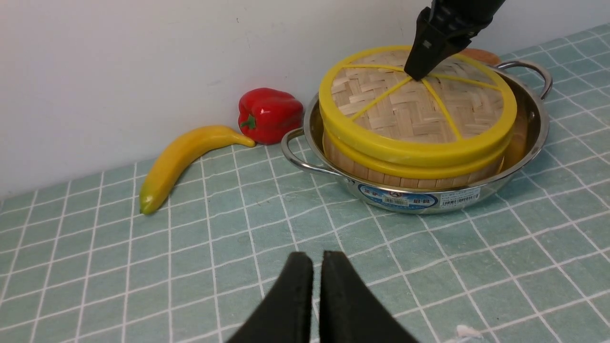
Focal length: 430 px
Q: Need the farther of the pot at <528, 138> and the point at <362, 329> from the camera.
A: The pot at <528, 138>.
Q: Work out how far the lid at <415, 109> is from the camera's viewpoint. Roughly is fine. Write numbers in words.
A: Forty-seven centimetres.
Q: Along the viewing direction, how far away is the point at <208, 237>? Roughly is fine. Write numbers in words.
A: Fifty-one centimetres.
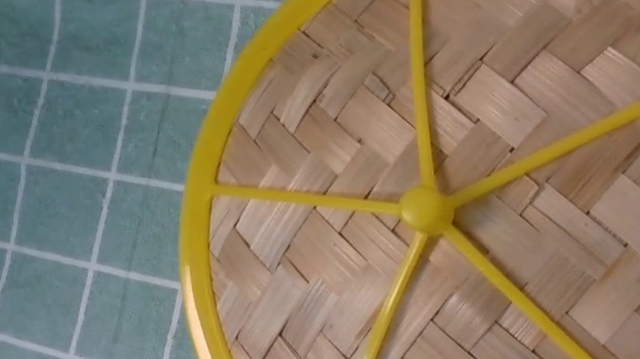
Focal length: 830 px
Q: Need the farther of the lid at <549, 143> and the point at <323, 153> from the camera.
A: The point at <323, 153>.
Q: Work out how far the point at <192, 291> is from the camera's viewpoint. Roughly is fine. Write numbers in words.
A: Thirty-one centimetres.
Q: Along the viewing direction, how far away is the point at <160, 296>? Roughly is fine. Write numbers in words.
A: Thirty-four centimetres.
